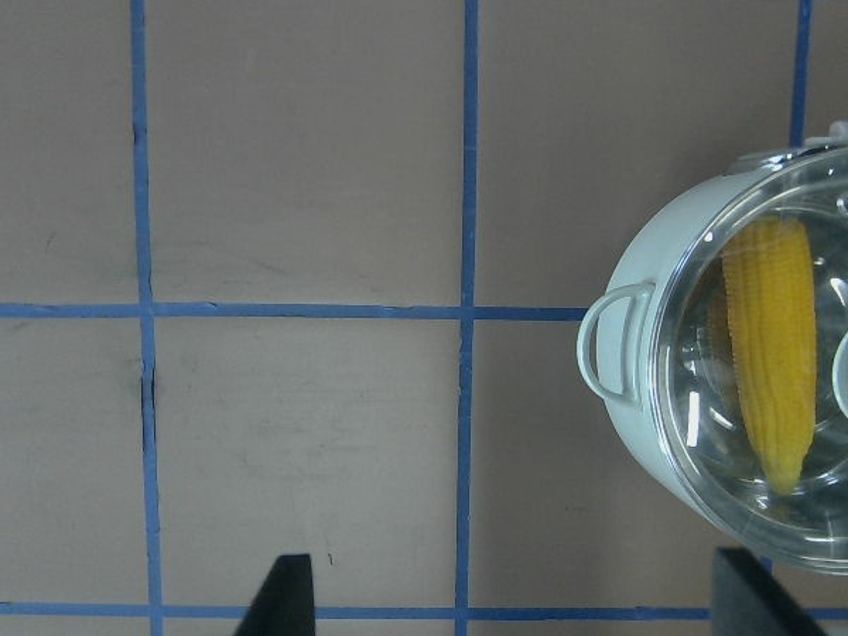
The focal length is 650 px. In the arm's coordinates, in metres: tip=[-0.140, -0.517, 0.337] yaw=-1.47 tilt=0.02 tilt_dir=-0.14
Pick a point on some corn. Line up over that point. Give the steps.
Corn: at (768, 269)
Where the gripper would land: (471, 367)
Error right in the image: about 0.178 m
Error up in the image: about 0.072 m
Image right, in the arm's axes = (cos(yaw), sin(yaw)) = (cos(-1.47), sin(-1.47)) = (0.101, -0.995)
Image up, in the arm's axes = (-sin(yaw), cos(yaw)) = (0.995, 0.101)
Move = error right * image right + error up * image up = 0.178 * (0.101, -0.995) + 0.072 * (0.995, 0.101) = (0.090, -0.170) m
Goal = tip + move = (-0.140, -0.517) + (0.090, -0.170) = (-0.050, -0.687) m
Length of the move = sqrt(0.090^2 + (-0.170)^2) = 0.192 m
Lined up before moving (within 0.02 m)? 0.192 >= 0.02, so no
